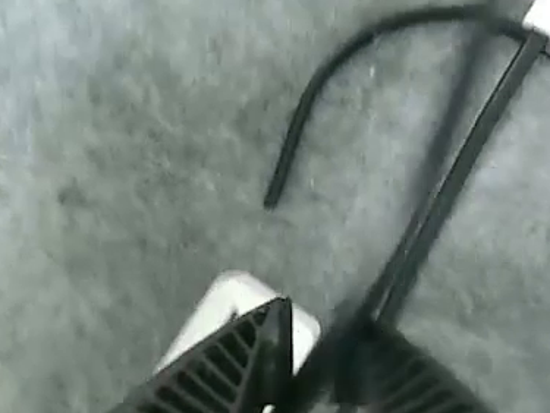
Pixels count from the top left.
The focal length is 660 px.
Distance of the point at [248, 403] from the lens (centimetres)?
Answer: 10.2
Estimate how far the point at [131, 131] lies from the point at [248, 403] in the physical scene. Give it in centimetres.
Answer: 11.2
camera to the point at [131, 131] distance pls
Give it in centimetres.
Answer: 19.5
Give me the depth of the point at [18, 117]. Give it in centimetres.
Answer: 19.9
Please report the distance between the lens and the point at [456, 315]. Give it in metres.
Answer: 0.178
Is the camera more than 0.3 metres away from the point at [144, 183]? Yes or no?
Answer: no
